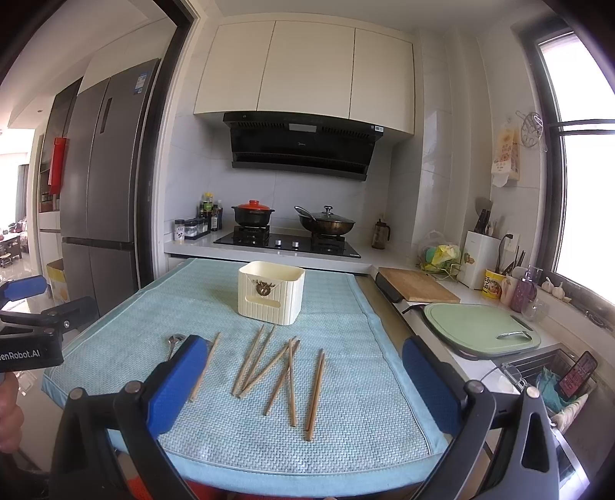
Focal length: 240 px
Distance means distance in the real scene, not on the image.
A straight line from the spot at pixel (290,182) to the spot at pixel (502,283) would be 54.5 inches long.
The distance between the lens and the spot at pixel (496,310) is 24.4 inches.
Of the pair the spot at pixel (373,308) and the spot at pixel (337,267), the one farther out is the spot at pixel (337,267).
In this image, the depth of the spot at pixel (351,408) is roughly 13.9 inches.
Of the spot at pixel (502,283) and the spot at pixel (290,182), the more remote from the camera is the spot at pixel (290,182).
The spot at pixel (306,274) is at a depth of 40.3 inches.
